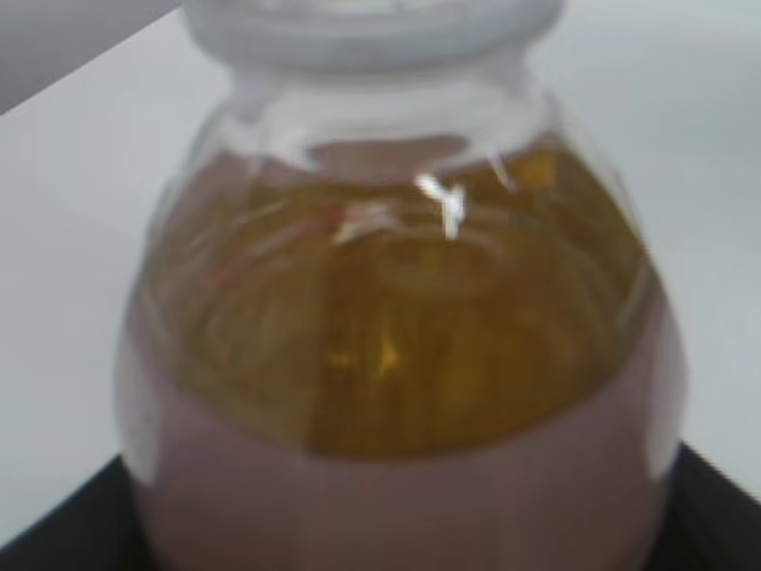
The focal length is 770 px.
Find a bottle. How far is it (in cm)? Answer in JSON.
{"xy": [402, 358], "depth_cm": 29.2}
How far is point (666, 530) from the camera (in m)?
0.089
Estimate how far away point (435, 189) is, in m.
0.371
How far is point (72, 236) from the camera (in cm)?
38.7
